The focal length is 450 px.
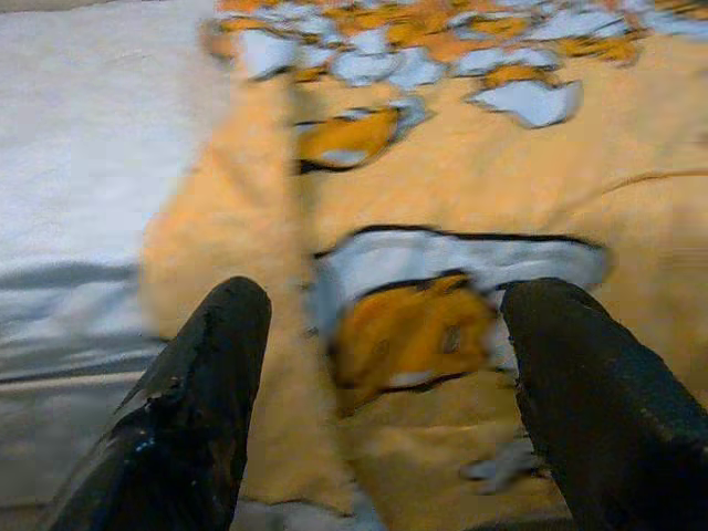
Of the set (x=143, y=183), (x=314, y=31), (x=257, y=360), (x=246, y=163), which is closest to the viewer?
(x=257, y=360)

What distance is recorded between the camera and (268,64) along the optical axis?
39.9 centimetres

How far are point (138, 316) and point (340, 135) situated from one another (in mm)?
253

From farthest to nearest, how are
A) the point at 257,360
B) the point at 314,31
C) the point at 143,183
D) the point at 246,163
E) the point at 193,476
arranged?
1. the point at 314,31
2. the point at 143,183
3. the point at 246,163
4. the point at 257,360
5. the point at 193,476

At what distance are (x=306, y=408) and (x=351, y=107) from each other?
0.34 m

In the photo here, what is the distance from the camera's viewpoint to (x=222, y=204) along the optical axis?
1.180ft

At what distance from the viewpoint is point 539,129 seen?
17.91 inches

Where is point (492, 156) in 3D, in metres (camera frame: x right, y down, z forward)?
(0.131, -0.100, 0.423)

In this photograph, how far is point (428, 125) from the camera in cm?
48.3

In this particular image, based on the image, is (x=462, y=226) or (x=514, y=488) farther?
(x=514, y=488)

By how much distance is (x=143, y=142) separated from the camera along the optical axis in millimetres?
548

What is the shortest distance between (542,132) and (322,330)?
11.67 inches

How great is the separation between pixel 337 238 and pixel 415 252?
6.5cm

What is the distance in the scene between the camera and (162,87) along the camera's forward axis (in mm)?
688

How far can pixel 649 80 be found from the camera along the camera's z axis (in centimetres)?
52.1

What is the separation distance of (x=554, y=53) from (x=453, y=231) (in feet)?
1.32

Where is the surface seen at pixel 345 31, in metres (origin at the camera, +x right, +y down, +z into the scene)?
(-0.015, -0.406, 0.787)

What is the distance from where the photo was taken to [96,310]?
0.39 metres

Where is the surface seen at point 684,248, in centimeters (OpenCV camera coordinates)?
(26.8, -1.1, 36.2)

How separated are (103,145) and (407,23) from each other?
0.54 m

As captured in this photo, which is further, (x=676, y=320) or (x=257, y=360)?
(x=676, y=320)

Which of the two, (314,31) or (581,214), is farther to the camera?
(314,31)

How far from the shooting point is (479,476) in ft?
1.56
